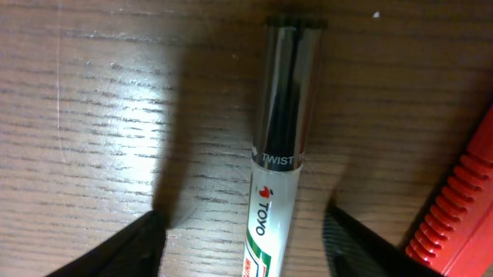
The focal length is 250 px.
Query: Left or right of the gripper: the red utility knife?
Result: right
Query: Estimate the distance from the camera to the red utility knife. Report lengths in inches. Just the number.
Result: 3.2
